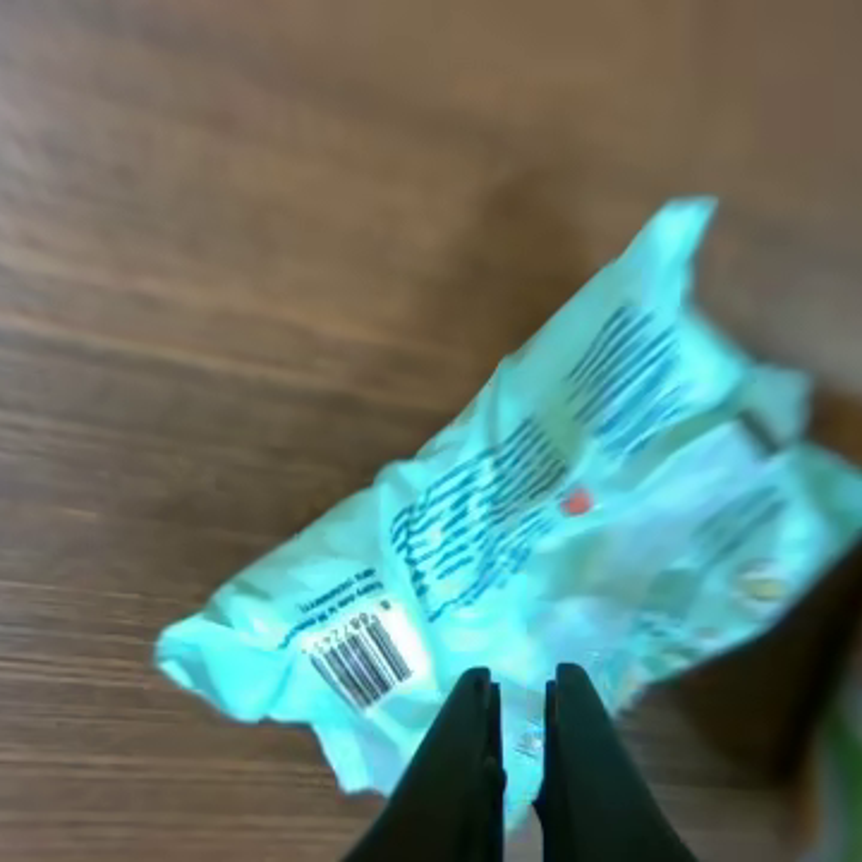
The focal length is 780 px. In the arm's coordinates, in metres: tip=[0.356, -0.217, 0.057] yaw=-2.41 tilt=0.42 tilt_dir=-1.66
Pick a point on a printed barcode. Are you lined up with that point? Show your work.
Printed barcode: pixel (365, 659)
Spot straight below the gripper: (444, 578)
Gap right in the image: about -0.014 m
Gap up in the image: about -0.014 m
Image right, in the arm's axes = (cos(yaw), sin(yaw)) = (cos(-2.41), sin(-2.41)) = (-0.744, -0.668)
Image up, in the arm's axes = (-sin(yaw), cos(yaw)) = (0.668, -0.744)
Move = gap right * image right + gap up * image up = -0.014 * (-0.744, -0.668) + (-0.014) * (0.668, -0.744) = (0.001, 0.020) m
Goal = tip + move = (0.356, -0.217) + (0.001, 0.020) = (0.357, -0.197) m
Length of the move = sqrt(0.001^2 + 0.020^2) = 0.02002 m
Lined up (within 0.02 m)? 0.02002 >= 0.02, so no
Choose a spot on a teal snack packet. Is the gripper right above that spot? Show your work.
Teal snack packet: pixel (551, 506)
Spot straight below the gripper: (444, 578)
Gap right in the image: about 0.017 m
Gap up in the image: about 0.014 m
Image right, in the arm's axes = (cos(yaw), sin(yaw)) = (cos(-2.41), sin(-2.41)) = (-0.744, -0.668)
Image up, in the arm's axes = (-sin(yaw), cos(yaw)) = (0.668, -0.744)
Move = gap right * image right + gap up * image up = 0.017 * (-0.744, -0.668) + 0.014 * (0.668, -0.744) = (-0.003, -0.022) m
Goal = tip + move = (0.356, -0.217) + (-0.003, -0.022) = (0.353, -0.239) m
Length of the move = sqrt((-0.003)^2 + (-0.022)^2) = 0.022 m
Lined up (within 0.02 m)? 0.022 >= 0.02, so no
